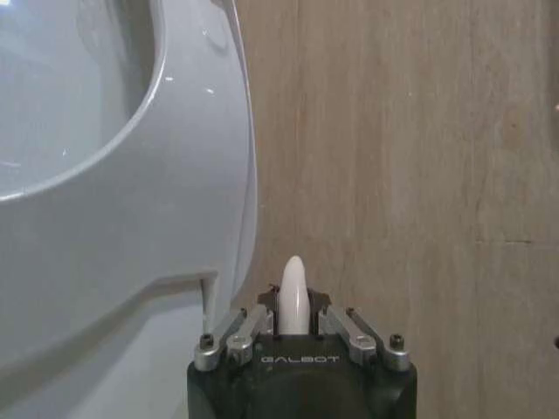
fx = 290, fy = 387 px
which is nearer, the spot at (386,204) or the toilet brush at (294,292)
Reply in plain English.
When the spot at (386,204) and the toilet brush at (294,292) are compared by distance to the camera, the closer is the toilet brush at (294,292).
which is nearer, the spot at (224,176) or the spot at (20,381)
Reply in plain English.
When the spot at (224,176) and the spot at (20,381) are compared by distance to the camera, the closer is the spot at (20,381).
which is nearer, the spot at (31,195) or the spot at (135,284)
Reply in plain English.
When the spot at (31,195) and the spot at (135,284) are compared by distance to the camera, the closer is the spot at (31,195).
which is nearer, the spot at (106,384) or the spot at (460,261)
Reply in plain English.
When the spot at (106,384) and the spot at (460,261) are compared by distance to the camera, the closer is the spot at (106,384).
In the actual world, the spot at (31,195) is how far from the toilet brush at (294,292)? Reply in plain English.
Between the spot at (31,195) and the toilet brush at (294,292), the distance is 14.2 cm.
